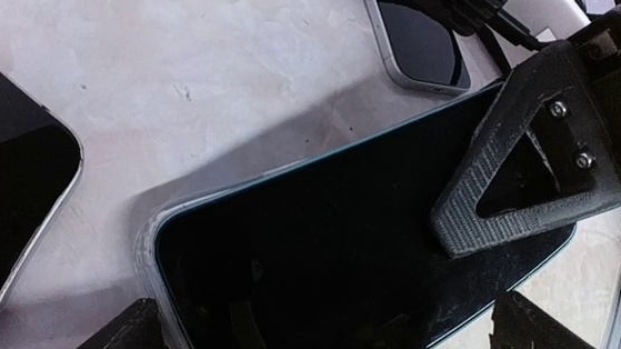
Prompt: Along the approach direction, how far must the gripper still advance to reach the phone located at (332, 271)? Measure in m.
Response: Approx. 0.014m.

